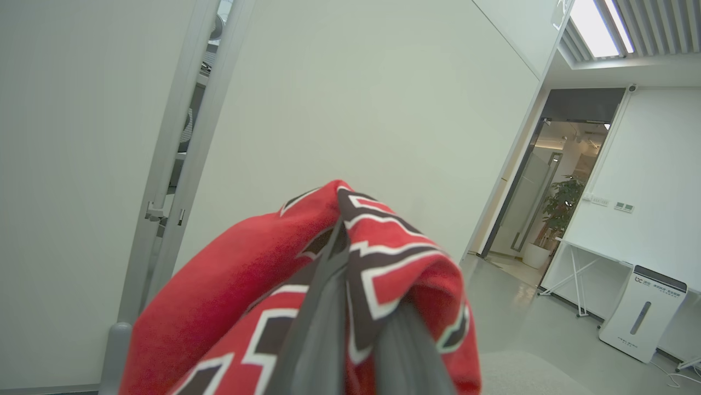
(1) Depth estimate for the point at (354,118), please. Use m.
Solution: ~0.662 m.
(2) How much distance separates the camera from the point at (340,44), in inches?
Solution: ~23.3 in.
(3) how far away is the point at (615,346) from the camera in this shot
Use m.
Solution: ~2.135 m.
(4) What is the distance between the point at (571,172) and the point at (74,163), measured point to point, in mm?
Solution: ~4877 mm.
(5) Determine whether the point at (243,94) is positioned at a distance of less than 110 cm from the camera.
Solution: Yes.
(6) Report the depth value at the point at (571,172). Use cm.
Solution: ~370.8 cm.
